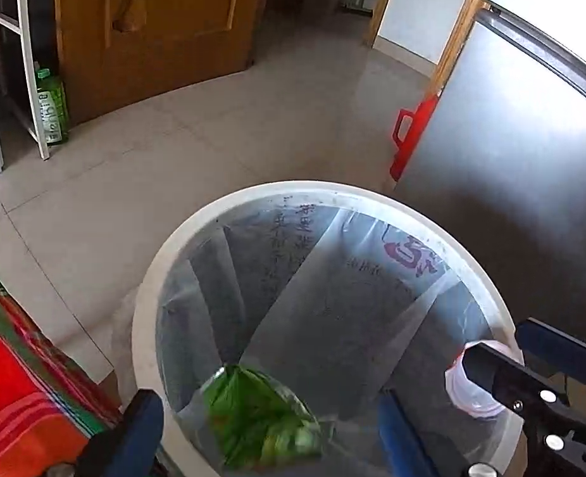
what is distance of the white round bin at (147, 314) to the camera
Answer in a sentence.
The range from the camera to the white round bin at (147, 314) is 18.6 centimetres.
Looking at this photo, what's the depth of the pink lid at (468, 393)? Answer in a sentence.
From the viewpoint of this photo, the pink lid at (468, 393) is 17.3 centimetres away.
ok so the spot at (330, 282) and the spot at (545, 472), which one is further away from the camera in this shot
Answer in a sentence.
Of the spot at (330, 282) and the spot at (545, 472), the camera is farther from the spot at (330, 282).
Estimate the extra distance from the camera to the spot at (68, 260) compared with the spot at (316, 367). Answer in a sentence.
The spot at (68, 260) sits deeper in the scene than the spot at (316, 367), by 36.0 centimetres.
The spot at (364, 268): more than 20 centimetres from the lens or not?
Yep
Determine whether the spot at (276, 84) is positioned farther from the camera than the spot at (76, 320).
Yep
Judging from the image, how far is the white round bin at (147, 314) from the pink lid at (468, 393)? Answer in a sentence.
Measured in 3D, the distance from the white round bin at (147, 314) to the pink lid at (468, 393) is 17.0 centimetres.
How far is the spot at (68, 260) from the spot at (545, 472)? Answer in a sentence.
The spot at (68, 260) and the spot at (545, 472) are 85.0 centimetres apart.
